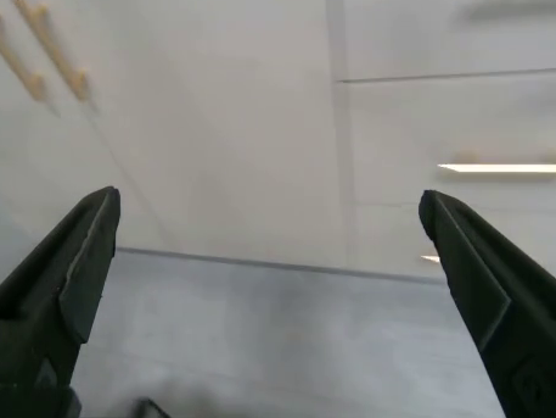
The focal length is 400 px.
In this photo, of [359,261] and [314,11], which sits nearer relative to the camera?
[314,11]

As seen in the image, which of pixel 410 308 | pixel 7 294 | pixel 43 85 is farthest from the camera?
pixel 410 308

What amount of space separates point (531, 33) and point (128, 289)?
938 millimetres

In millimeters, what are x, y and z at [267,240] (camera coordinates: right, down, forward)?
(-23, 62, 785)

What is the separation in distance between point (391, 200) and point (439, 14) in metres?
0.288

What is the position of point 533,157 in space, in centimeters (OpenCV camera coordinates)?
(31.8, -6.4, 52.3)

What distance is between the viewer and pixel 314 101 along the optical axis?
0.508 m

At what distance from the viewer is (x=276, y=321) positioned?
0.867 meters

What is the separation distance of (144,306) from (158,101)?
0.582 meters

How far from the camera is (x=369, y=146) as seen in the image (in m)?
0.551

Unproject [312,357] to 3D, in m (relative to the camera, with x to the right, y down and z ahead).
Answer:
(0.067, 0.297, 0.802)

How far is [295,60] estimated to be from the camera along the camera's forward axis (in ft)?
1.532

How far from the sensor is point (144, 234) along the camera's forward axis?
2.853 ft

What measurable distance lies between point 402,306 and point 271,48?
59.4 cm

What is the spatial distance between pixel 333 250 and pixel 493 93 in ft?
1.278

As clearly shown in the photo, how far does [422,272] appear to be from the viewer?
77.8 centimetres

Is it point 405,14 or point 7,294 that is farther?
point 405,14

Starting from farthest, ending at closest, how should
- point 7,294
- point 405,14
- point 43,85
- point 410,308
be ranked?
point 410,308 > point 43,85 > point 405,14 > point 7,294

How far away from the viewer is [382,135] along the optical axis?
53.3cm

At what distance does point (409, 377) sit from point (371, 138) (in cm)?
46.6

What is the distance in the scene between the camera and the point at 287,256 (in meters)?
0.813

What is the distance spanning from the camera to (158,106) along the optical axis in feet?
1.846
